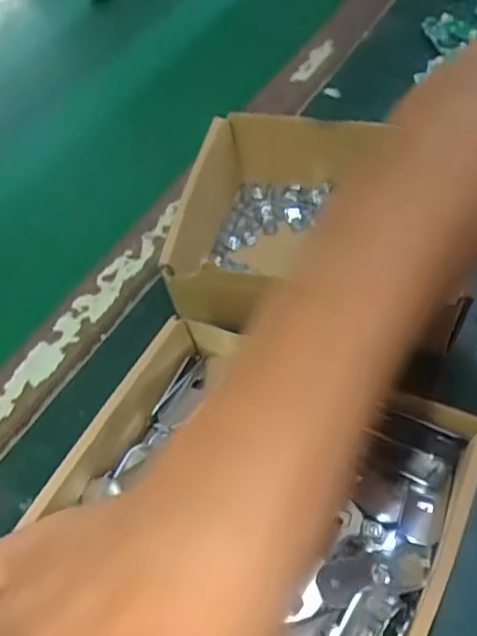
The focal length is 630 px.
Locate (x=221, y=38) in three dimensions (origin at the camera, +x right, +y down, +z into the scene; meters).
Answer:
(-0.019, -0.361, 0.861)

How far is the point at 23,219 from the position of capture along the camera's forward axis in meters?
1.00

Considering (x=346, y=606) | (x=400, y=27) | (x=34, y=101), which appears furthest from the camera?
(x=34, y=101)

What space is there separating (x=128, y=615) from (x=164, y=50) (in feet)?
2.69

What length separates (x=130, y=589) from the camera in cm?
16.1

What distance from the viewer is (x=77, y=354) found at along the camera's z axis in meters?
0.38

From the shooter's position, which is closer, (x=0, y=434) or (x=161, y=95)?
(x=0, y=434)

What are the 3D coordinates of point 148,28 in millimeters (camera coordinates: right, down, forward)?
(-106, -350, 816)

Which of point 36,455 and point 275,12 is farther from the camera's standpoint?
point 275,12

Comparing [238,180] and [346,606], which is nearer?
[346,606]

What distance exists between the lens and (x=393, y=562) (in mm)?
254

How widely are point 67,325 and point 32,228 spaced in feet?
2.17

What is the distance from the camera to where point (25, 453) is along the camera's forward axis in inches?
13.63

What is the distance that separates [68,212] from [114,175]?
0.299 ft

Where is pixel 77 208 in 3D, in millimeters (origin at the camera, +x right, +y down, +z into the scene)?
(-243, -164, 1016)

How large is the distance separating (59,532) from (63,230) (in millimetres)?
906

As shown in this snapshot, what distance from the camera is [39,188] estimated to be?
0.97m

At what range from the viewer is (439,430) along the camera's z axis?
28.1cm

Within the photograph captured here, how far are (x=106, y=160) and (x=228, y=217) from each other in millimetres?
607

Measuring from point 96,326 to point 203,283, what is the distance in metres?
0.09

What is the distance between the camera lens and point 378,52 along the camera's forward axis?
541mm

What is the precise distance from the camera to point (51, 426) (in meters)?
0.35

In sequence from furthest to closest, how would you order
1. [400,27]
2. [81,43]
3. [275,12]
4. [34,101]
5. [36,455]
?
[275,12]
[34,101]
[81,43]
[400,27]
[36,455]
